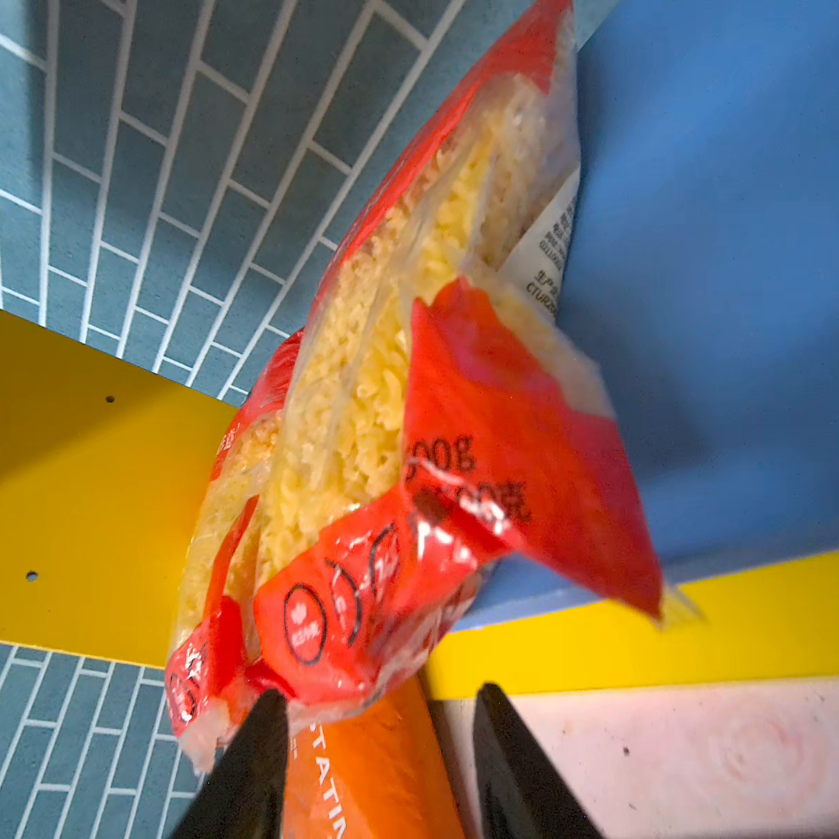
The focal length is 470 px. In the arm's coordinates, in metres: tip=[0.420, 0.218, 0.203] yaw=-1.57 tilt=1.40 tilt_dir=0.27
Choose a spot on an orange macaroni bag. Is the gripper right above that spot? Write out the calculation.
Orange macaroni bag: at (447, 459)
Going straight down, the gripper lands at: (816, 805)
Gap right in the image ≈ 0.043 m (measured in the arm's xy plane; from this camera angle, the point appears left of the landing spot)
Gap up in the image ≈ 0.025 m
Image right, in the arm's axes = (cos(yaw), sin(yaw)) = (cos(-1.57), sin(-1.57)) = (0.001, -1.000)
Image up, in the arm's axes = (-sin(yaw), cos(yaw)) = (1.000, 0.001)
Move = gap right × image right + gap up × image up = 0.043 × (0.001, -1.000) + 0.025 × (1.000, 0.001) = (0.025, -0.043) m
Goal = tip + move = (0.420, 0.218) + (0.025, -0.043) = (0.445, 0.175) m
Length of the move = √(0.025² + (-0.043)²) = 0.050 m
Lined up (within 0.02 m)? 0.050 ≥ 0.02, so no
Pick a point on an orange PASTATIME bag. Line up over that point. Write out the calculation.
Orange PASTATIME bag: at (368, 782)
Going straight down, the gripper lands at: (816, 805)
Gap right in the image ≈ -0.202 m
Gap up in the image ≈ 0.035 m
Image right, in the arm's axes = (cos(yaw), sin(yaw)) = (cos(-1.57), sin(-1.57)) = (0.001, -1.000)
Image up, in the arm's axes = (-sin(yaw), cos(yaw)) = (1.000, 0.001)
Move = gap right × image right + gap up × image up = -0.202 × (0.001, -1.000) + 0.035 × (1.000, 0.001) = (0.035, 0.202) m
Goal = tip + move = (0.420, 0.218) + (0.035, 0.202) = (0.455, 0.420) m
Length of the move = √(0.035² + 0.202²) = 0.205 m
Lined up to begin with (within 0.02 m)? 0.205 ≥ 0.02, so no
